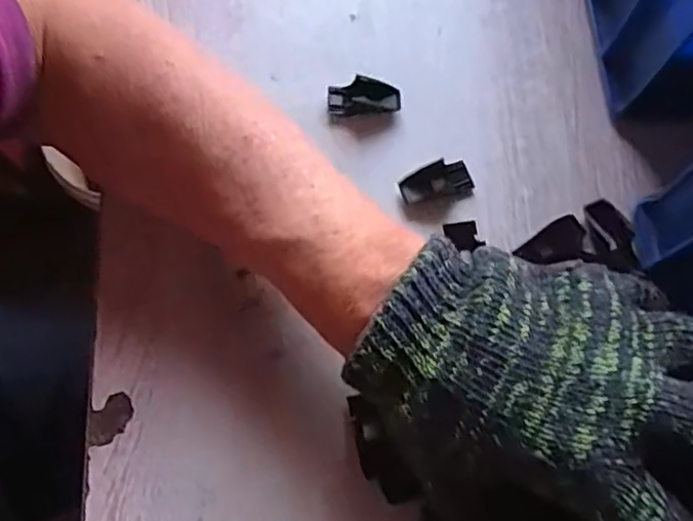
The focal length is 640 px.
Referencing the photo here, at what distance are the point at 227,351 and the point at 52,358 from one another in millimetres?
252

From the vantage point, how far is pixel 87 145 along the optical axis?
0.300m

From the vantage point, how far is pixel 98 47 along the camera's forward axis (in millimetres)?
274

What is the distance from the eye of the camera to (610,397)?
0.725 feet

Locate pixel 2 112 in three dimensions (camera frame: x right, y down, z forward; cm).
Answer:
(-13.9, -6.0, 25.8)

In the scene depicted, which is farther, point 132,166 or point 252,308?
point 252,308

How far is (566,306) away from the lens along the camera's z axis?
0.790ft

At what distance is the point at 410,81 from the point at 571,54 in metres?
0.102

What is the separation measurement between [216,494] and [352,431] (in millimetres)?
72

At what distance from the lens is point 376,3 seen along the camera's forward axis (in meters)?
0.398

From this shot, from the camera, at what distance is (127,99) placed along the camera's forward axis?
272 millimetres

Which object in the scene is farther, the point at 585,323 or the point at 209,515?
the point at 209,515

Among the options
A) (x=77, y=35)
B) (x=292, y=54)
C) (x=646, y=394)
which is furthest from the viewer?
(x=292, y=54)

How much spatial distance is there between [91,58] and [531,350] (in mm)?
216

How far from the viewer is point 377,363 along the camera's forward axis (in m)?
0.252

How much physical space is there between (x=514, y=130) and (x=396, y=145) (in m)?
0.071

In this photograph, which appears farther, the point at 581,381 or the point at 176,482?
the point at 176,482

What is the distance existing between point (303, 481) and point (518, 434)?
0.128 meters

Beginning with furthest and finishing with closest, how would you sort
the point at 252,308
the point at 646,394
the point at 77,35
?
the point at 252,308 > the point at 77,35 > the point at 646,394

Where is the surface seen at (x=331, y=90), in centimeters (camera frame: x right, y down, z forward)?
(-0.9, -9.9, 37.1)

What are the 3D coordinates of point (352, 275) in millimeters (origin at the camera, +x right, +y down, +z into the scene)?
(2, 6, 263)

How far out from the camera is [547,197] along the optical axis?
36.1 cm

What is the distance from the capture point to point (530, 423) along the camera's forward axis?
0.223 m
